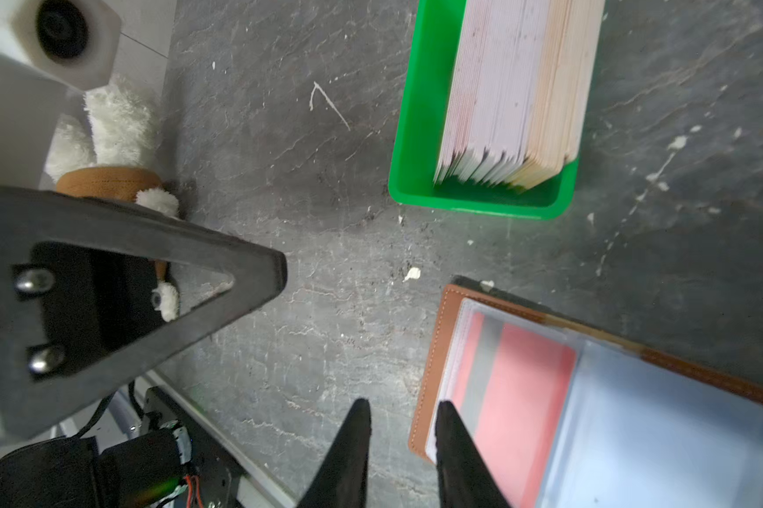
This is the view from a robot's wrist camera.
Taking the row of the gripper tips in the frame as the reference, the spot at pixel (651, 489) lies below it.
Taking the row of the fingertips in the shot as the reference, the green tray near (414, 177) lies above it.
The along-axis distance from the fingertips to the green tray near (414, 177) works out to 12 cm.
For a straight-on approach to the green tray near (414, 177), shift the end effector 1 cm right and 4 cm up.
